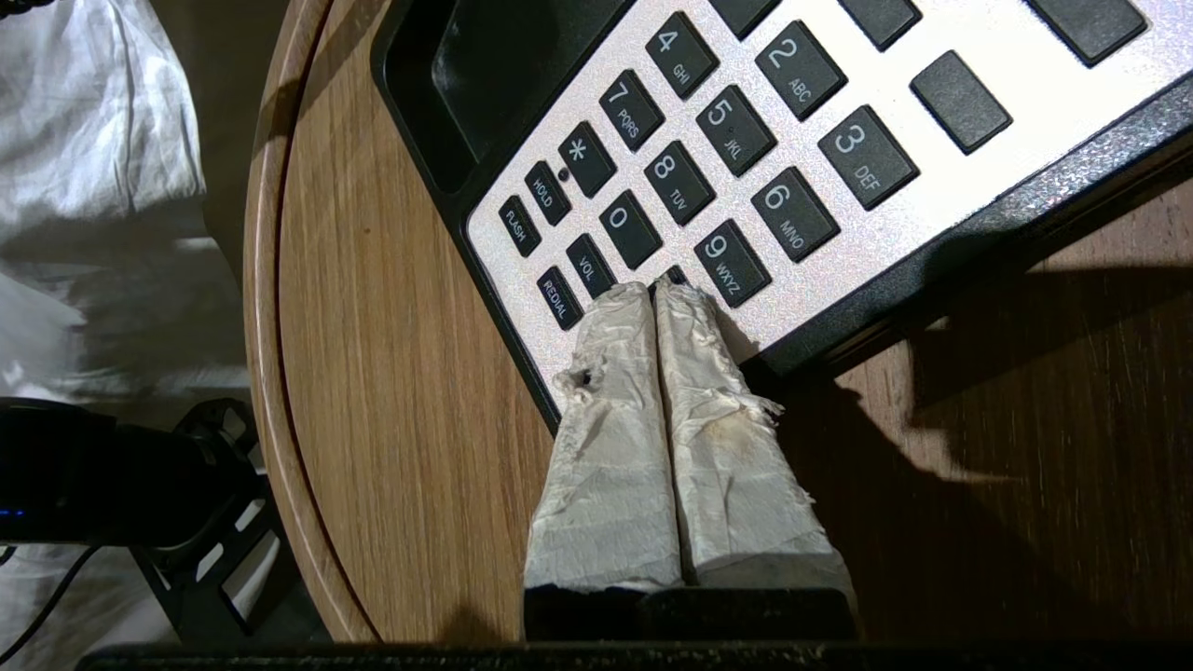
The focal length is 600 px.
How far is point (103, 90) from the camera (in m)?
0.369
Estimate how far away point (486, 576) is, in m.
0.214
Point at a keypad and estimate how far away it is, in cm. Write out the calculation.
Location: (739, 136)
Edge pixels: (713, 146), (757, 114)
Size in the image = √((757 - 713)² + (146 - 114)²) = 54 px
True size ≈ 1.0 cm
Distance from the camera = focal length × true size / size in the image = 600 × 1.0 / 54 = 11.1 cm
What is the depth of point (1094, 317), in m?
0.120
